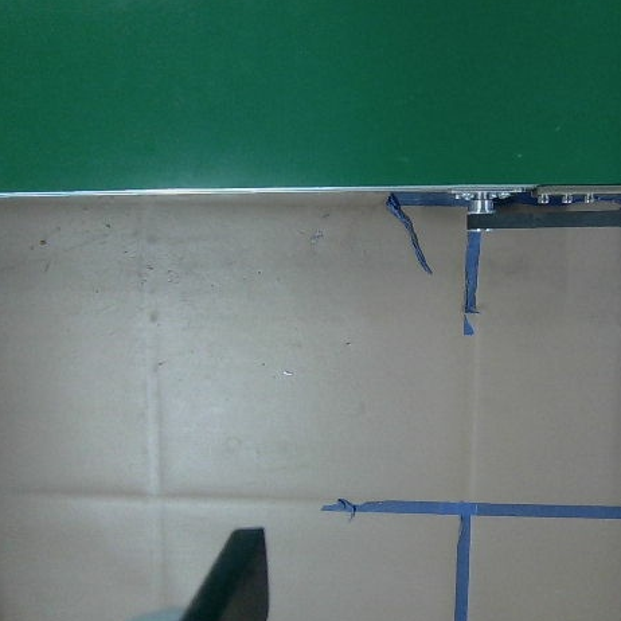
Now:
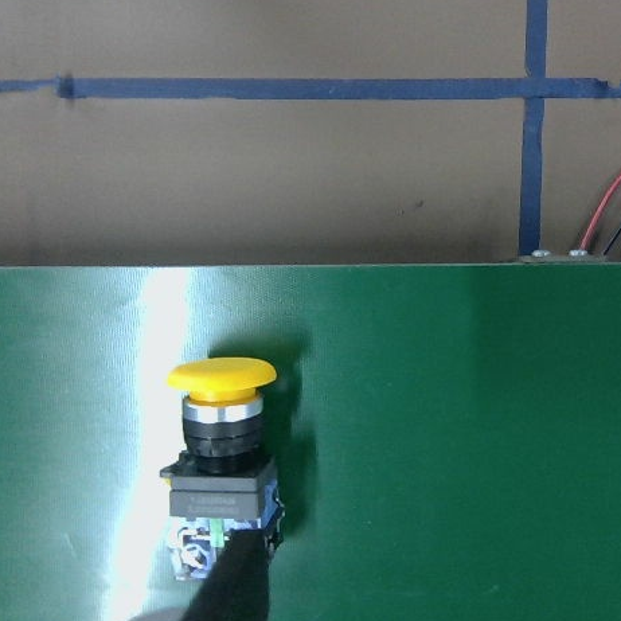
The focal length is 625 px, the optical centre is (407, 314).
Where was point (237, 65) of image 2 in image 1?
out of view
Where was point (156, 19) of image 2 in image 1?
out of view
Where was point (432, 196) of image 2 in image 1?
out of view
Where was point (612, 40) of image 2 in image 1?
out of view
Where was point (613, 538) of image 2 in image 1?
[524, 123]
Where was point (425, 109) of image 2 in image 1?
out of view
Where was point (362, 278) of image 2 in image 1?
out of view
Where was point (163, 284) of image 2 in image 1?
out of view
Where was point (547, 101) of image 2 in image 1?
out of view
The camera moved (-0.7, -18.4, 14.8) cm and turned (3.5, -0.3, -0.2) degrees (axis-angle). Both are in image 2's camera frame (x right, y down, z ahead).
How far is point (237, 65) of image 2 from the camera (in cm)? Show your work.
Same point in image 1: out of view, so can't triangulate
Estimated depth ≈ 31.4 cm
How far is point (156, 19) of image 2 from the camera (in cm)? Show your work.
Same point in image 1: out of view, so can't triangulate
Estimated depth ≈ 31.4 cm
